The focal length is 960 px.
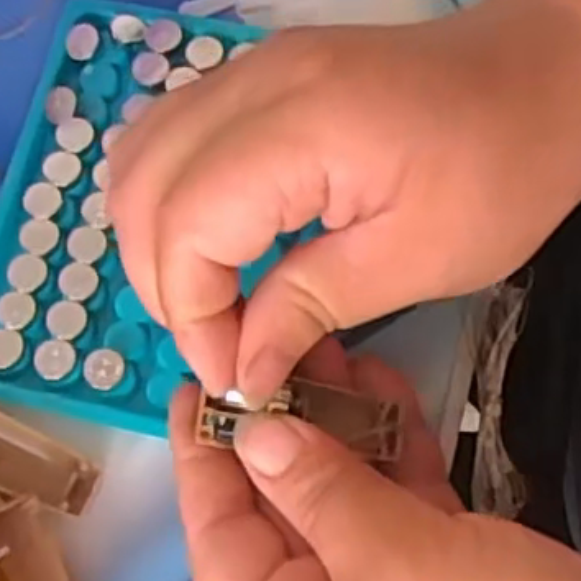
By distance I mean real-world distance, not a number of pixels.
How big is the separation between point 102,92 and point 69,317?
0.08 m

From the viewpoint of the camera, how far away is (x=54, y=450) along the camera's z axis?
253mm

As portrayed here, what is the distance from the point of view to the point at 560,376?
15.72 inches

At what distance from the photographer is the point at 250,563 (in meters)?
0.21

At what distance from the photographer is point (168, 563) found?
0.816 ft

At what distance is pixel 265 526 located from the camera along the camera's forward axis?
0.725 ft

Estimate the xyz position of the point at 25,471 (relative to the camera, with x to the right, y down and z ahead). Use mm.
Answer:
(-72, 49, 256)

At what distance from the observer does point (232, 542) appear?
215 mm

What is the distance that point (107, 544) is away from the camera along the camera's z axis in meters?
0.25

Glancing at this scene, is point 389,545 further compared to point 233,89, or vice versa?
point 233,89

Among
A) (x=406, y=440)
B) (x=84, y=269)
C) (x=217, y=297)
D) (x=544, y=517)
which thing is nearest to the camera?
(x=217, y=297)

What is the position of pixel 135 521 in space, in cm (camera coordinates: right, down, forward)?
(-4.1, 6.1, 25.1)

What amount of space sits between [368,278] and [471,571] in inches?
2.72

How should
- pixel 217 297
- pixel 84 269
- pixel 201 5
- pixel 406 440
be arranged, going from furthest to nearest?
pixel 201 5
pixel 84 269
pixel 406 440
pixel 217 297

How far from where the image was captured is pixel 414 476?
23.7 centimetres

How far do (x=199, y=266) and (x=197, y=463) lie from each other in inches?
2.03

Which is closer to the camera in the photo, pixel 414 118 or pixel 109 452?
pixel 414 118

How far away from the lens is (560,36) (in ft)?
0.74

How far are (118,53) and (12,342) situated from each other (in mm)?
100

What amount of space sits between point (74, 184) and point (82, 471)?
0.09m

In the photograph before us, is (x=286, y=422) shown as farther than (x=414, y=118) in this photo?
Yes

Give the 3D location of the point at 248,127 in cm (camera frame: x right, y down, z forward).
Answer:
(-0.9, -3.3, 20.3)
